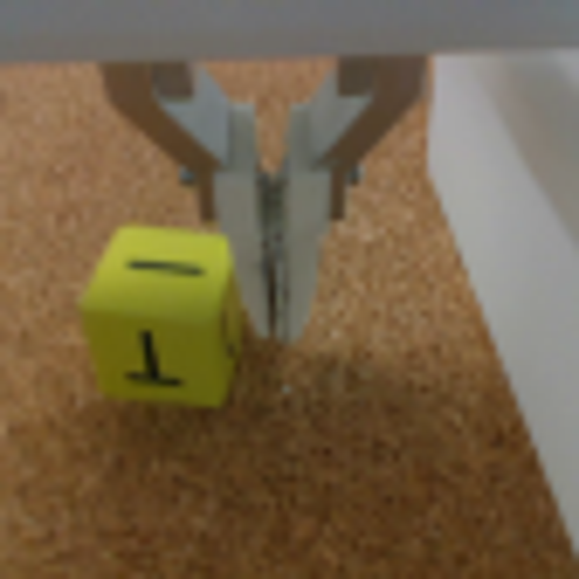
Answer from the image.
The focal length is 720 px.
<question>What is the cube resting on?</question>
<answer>The cube is resting on a brown, speckled surface that looks like cork.</answer>
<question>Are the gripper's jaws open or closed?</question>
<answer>Closed.</answer>
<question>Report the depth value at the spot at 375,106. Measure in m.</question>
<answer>0.126 m.</answer>
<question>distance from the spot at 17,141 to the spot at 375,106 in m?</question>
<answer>0.214 m.</answer>
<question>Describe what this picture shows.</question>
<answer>A robot gripper points down beside a yellow cube with black markings on a brown speckled surface, with a pale wall-like panel on the right.</answer>
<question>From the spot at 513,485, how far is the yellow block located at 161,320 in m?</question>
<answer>0.095 m.</answer>
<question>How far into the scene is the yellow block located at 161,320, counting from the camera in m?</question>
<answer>0.174 m.</answer>
